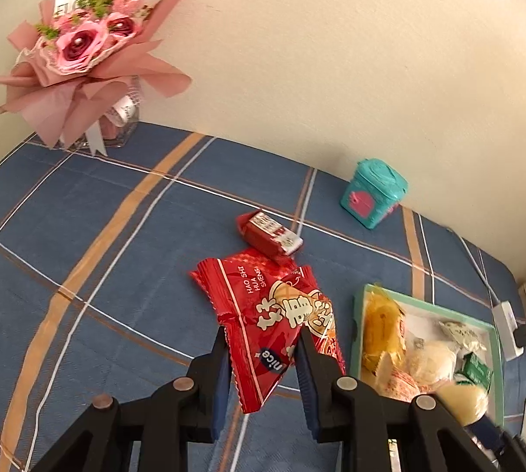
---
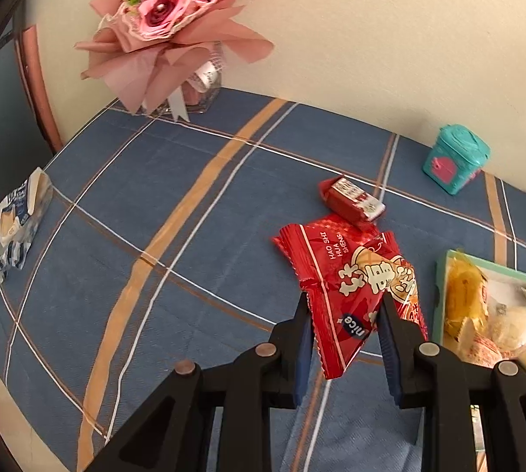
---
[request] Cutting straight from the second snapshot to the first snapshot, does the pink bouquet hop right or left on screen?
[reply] left
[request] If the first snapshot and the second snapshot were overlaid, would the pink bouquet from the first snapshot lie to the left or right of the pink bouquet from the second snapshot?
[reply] left
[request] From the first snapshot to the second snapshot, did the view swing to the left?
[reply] yes
